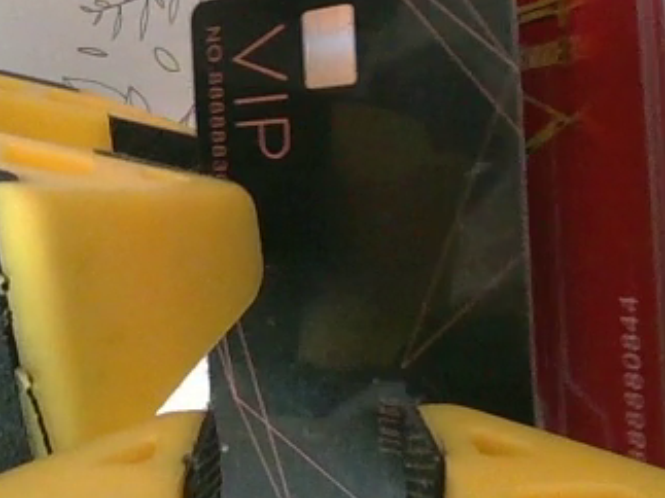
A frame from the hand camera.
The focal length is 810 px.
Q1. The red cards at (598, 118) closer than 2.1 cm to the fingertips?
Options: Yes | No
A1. No

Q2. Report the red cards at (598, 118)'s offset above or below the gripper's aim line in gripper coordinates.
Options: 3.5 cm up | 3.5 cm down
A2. 3.5 cm up

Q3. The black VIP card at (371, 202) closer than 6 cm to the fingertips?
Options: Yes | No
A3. Yes

